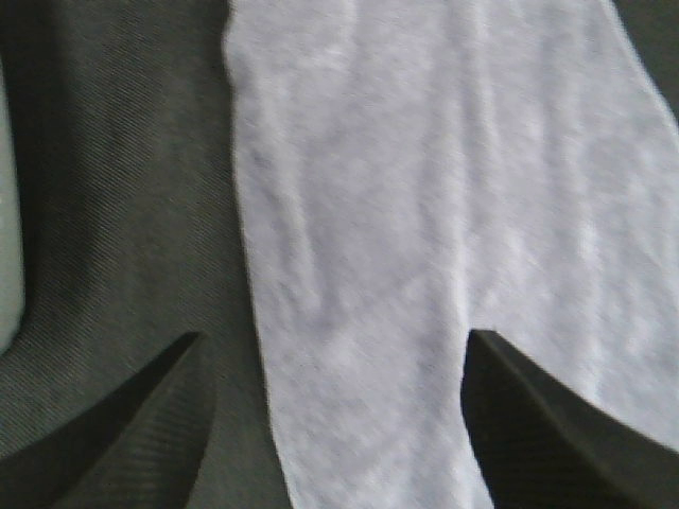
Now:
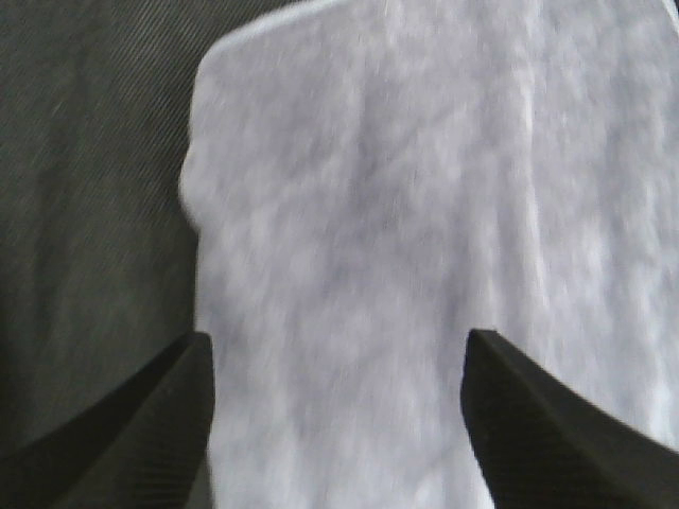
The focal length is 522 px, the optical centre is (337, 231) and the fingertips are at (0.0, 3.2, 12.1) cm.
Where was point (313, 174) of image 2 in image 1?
[323, 54]
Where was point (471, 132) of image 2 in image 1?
[439, 35]
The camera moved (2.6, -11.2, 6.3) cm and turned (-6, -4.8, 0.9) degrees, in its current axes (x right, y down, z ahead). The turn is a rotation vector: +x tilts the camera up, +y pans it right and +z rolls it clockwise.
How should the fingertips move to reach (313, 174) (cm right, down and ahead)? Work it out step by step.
In image 1: (323, 54)
Lens distortion: small
Without the rotation = (323, 54) rotated by (6, 4.8, -0.9) degrees = (364, -10)
Shift in y = -10 - 174 = -184 px
Pixels from centre = -10 - 231 = -241 px
Depth = (focal length × move down - pixels from centre × move ahead) / shift = (522 × (-11.2) - (-241) × 6.3) / (-184) = (-5846.4 - (-1518.3)) / (-184) = -4328.1 / (-184) = 23.5 cm
Right of the camera = (x - centre x) × depth / focal length = (313 - 337) × 23.5 / 522 = -1.1 cm
Down from the camera = (y - centre y) × depth / focal length = (174 - 231) × 23.5 / 522 = -2.6 cm
From the fingertips = (right, down, depth) - fingertips = (-1.1, -2.6, 23.5) - (0.0, 3.2, 12.1) = (-1.1, -5.8, 11.4) cm
Between the fingers? no
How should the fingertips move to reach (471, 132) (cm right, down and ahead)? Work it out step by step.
In image 1: (439, 35)
Lens distortion: small
Without the rotation = (439, 35) rotated by (6, 4.8, -0.9) degrees = (488, -37)
Shift in y = -37 - 132 = -169 px
Pixels from centre = -37 - 231 = -268 px
Depth = (focal length × move down - pixels from centre × move ahead) / shift = (522 × (-11.2) - (-268) × 6.3) / (-169) = (-5846.4 - (-1688.4)) / (-169) = -4158 / (-169) = 24.6 cm
Right of the camera = (x - centre x) × depth / focal length = (471 - 337) × 24.6 / 522 = 6.3 cm
Down from the camera = (y - centre y) × depth / focal length = (132 - 231) × 24.6 / 522 = -4.7 cm
From the fingertips = (right, down, depth) - fingertips = (6.3, -4.7, 24.6) - (0.0, 3.2, 12.1) = (6.3, -7.9, 12.5) cm
Between the fingers? no
